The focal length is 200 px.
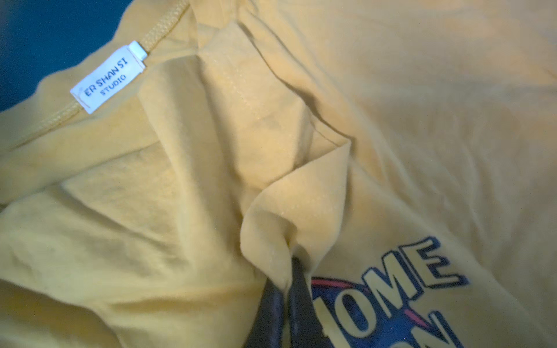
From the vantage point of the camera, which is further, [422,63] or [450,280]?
[422,63]

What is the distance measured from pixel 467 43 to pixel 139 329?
0.217 meters

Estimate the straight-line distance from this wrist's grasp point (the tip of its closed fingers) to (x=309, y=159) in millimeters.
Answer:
55

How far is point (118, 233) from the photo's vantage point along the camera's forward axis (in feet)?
0.284

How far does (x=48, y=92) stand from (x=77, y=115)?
0.94 inches

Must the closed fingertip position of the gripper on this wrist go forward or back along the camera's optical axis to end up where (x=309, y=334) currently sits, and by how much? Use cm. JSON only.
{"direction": "back", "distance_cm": 3.7}

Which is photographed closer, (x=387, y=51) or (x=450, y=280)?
(x=450, y=280)

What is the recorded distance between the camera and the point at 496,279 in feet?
0.305

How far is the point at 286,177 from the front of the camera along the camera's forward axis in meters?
0.090

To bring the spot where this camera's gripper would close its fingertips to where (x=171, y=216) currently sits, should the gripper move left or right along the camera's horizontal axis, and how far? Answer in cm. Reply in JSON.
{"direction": "left", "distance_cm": 4.8}

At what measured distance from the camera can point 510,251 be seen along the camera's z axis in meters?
0.098

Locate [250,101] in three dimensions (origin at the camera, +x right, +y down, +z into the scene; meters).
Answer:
(-0.014, -0.030, 0.099)

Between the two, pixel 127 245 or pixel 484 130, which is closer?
pixel 127 245

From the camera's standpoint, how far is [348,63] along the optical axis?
11.0cm

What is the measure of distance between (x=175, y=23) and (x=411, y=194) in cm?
15.7

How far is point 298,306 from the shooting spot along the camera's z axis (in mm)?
67

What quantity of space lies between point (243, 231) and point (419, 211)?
0.088 m

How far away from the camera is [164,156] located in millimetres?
96

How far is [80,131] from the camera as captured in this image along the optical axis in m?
0.099

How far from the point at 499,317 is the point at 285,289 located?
100mm

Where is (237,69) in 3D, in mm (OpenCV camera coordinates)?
(-21, -46, 102)

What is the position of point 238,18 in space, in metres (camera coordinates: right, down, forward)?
(-0.022, -0.078, 0.111)

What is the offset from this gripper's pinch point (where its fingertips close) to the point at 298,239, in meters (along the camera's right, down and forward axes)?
(0.010, -0.018, -0.004)

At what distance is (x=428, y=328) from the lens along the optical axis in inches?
3.52

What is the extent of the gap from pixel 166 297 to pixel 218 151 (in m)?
0.063
